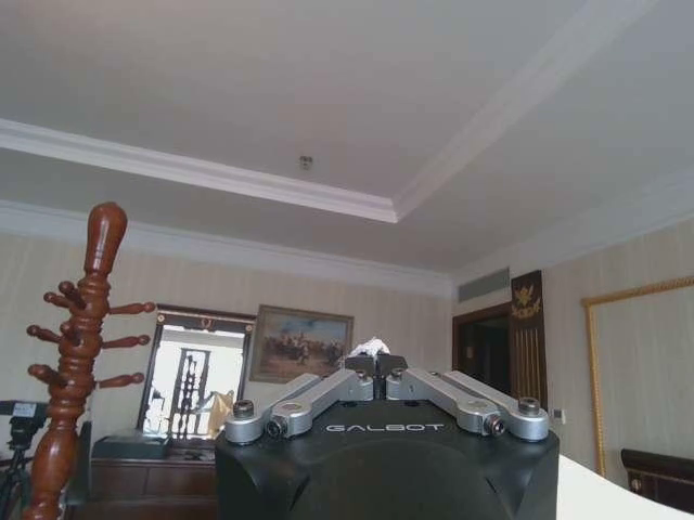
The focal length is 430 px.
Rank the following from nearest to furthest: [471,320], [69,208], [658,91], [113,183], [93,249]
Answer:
[93,249], [658,91], [113,183], [69,208], [471,320]

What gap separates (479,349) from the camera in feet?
12.432

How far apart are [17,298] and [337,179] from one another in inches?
95.43

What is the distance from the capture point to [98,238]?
3.495 ft

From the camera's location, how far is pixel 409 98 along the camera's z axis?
1899 millimetres

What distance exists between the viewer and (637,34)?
53.29 inches

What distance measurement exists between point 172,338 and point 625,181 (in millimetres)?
3092

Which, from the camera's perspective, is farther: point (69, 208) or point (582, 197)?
point (69, 208)

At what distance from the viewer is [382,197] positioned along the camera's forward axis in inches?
113.53

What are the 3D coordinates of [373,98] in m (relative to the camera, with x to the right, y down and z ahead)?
(0.108, -0.753, 1.914)

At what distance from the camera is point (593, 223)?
8.362 feet

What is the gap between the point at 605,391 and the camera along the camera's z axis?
230.7 cm

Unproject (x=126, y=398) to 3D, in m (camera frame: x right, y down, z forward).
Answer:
(-1.579, 0.940, 3.002)

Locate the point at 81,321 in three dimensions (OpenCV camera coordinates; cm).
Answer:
(-63.5, 13.3, 100.6)

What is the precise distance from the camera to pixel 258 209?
2.900 m

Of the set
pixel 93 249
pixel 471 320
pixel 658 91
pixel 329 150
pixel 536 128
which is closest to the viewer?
pixel 93 249

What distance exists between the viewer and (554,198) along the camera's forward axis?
2.457m

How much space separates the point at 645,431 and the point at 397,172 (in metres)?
1.852

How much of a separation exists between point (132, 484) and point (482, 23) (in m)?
2.970

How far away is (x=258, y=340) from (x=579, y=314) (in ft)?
7.512

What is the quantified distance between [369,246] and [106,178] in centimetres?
189.5

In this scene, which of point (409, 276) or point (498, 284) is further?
point (409, 276)

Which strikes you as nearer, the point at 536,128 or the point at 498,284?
the point at 536,128
